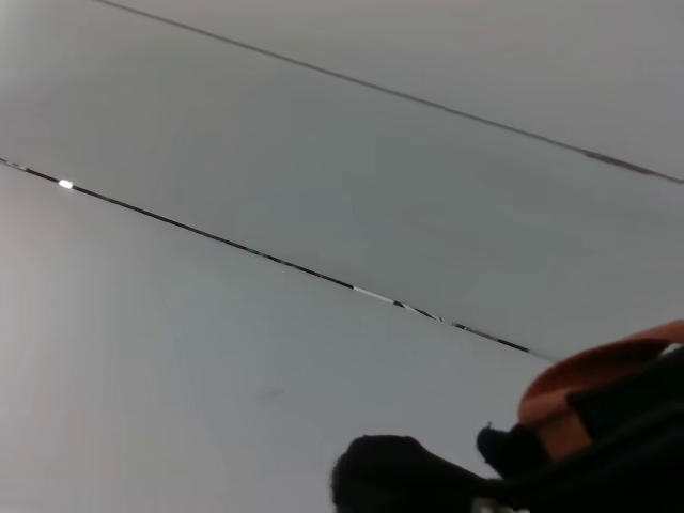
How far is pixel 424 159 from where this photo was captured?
0.577m

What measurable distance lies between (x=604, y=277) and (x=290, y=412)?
0.412 meters

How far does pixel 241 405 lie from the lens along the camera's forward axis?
2.704 ft

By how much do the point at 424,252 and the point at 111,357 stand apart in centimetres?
43.1

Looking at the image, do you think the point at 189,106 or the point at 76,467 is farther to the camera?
the point at 76,467

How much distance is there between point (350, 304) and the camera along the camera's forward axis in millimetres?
880

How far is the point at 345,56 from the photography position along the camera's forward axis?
19.51 inches

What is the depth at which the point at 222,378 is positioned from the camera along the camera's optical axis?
2.745 feet

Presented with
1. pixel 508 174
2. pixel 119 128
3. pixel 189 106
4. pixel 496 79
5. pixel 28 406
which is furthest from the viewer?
pixel 28 406

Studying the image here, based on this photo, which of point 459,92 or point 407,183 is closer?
point 459,92

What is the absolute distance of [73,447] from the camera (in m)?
0.801

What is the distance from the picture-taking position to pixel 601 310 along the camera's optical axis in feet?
2.309

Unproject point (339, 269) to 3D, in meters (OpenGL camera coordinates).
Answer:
(-0.013, -0.017, -0.859)

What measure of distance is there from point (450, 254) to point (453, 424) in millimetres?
241

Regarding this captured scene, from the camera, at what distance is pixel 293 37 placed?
0.498 metres

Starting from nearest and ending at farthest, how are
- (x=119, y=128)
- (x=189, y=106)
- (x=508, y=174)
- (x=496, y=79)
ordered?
(x=496, y=79) < (x=508, y=174) < (x=189, y=106) < (x=119, y=128)

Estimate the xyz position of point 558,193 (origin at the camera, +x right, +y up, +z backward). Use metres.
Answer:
(0.179, 0.054, -0.555)

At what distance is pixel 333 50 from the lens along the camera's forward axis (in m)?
0.494

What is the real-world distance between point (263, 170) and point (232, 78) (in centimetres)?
14.0

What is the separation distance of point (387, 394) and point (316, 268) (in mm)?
193

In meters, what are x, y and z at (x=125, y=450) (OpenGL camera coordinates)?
(-0.274, -0.237, -0.800)

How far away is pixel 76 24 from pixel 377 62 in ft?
0.948

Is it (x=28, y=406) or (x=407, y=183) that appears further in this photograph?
(x=28, y=406)
